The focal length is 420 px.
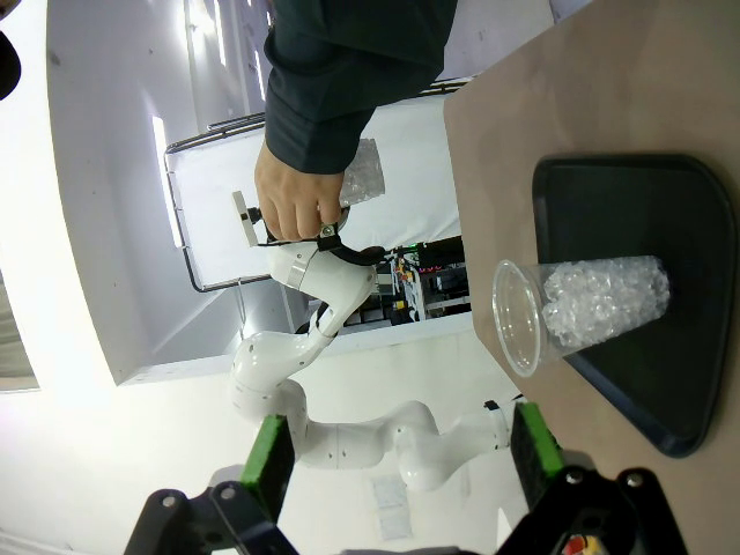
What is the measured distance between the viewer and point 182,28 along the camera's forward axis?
134.53 inches

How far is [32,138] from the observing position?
1.71m

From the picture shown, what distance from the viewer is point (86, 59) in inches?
78.04

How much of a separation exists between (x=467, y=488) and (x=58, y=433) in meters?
2.74

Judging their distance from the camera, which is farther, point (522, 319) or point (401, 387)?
point (401, 387)

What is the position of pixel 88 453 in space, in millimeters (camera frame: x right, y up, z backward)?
(-1898, -1108, -2177)

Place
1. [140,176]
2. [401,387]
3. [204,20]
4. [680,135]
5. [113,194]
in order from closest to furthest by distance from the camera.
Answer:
[680,135]
[401,387]
[113,194]
[140,176]
[204,20]

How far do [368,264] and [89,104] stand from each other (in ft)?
8.54

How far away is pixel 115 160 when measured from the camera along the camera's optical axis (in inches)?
93.94

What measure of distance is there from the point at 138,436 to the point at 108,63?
258.1 centimetres

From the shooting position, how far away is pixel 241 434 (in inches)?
84.16

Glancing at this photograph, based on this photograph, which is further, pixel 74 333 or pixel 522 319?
pixel 74 333

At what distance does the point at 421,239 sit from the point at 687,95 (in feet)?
6.98

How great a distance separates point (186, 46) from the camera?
3.53m

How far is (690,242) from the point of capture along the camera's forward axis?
0.838 feet

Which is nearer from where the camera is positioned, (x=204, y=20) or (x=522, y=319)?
(x=522, y=319)

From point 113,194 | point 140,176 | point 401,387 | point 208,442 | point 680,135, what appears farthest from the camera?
point 140,176

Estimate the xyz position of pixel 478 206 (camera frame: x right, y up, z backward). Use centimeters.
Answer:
(22.1, 17.0, -81.7)

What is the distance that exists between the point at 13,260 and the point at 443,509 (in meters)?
3.11

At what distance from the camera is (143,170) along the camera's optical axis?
2.77 m

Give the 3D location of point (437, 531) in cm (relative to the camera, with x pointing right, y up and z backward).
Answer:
(43.7, -156.2, -233.5)

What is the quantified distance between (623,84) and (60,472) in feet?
11.40

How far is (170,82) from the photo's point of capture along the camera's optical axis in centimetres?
322.7
